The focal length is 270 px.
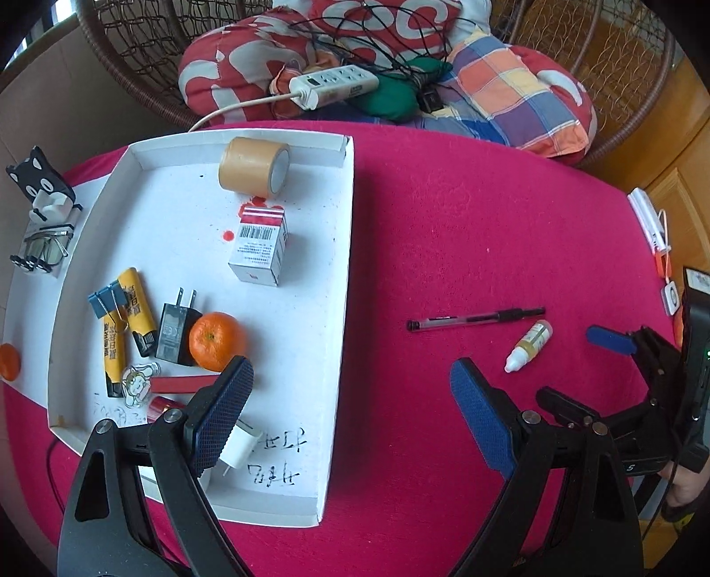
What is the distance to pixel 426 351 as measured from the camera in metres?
0.20

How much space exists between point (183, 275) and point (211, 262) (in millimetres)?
27

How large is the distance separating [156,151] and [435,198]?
0.30 m

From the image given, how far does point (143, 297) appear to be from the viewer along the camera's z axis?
0.18 m

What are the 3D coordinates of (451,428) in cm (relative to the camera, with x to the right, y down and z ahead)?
(7.6, 10.7, 18.2)

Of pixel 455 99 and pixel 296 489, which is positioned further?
pixel 455 99

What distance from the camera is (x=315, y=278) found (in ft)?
0.69

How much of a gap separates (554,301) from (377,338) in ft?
0.64

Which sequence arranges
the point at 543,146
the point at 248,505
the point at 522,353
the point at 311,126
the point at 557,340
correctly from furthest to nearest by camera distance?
1. the point at 543,146
2. the point at 311,126
3. the point at 557,340
4. the point at 522,353
5. the point at 248,505

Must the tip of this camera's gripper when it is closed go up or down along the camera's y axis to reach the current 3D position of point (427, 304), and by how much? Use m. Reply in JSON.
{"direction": "up", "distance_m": 0.023}

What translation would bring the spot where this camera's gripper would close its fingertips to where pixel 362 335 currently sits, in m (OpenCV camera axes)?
(0.008, -0.001, 0.069)

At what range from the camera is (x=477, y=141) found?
0.30m

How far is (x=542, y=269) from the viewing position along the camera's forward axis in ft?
0.79

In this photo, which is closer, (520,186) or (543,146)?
(520,186)

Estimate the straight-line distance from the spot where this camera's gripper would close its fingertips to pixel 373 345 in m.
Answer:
0.07

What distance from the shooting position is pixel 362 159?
0.852 feet

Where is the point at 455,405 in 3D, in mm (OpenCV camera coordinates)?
(81, 90, 188)

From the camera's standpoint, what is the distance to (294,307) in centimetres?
20.0

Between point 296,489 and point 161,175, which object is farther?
point 161,175

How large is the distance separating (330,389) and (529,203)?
302mm

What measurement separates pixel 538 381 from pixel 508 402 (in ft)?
0.58

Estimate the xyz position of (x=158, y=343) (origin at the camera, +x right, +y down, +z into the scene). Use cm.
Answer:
(-13.9, 3.9, 15.8)

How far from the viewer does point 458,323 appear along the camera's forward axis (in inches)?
8.17

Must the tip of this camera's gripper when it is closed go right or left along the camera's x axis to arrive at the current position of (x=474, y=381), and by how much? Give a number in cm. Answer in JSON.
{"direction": "right", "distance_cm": 4.6}

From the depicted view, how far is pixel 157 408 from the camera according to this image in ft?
0.45

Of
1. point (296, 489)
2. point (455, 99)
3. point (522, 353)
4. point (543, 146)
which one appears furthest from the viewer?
point (455, 99)

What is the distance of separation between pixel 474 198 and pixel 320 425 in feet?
0.85
